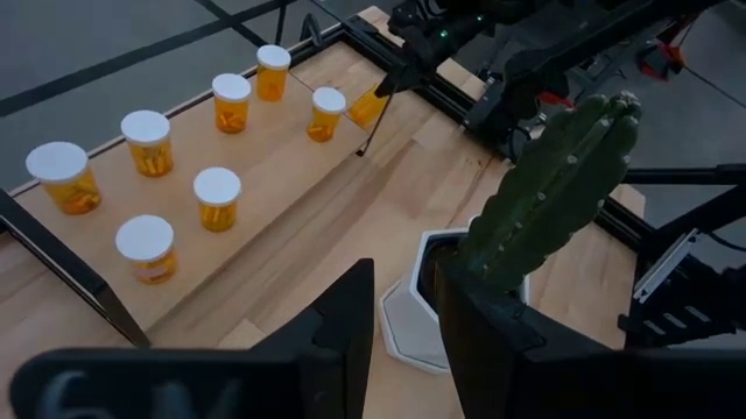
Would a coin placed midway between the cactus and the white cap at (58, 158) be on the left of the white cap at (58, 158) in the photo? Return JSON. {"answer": "no"}
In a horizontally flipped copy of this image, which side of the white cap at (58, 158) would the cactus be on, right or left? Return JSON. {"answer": "left"}
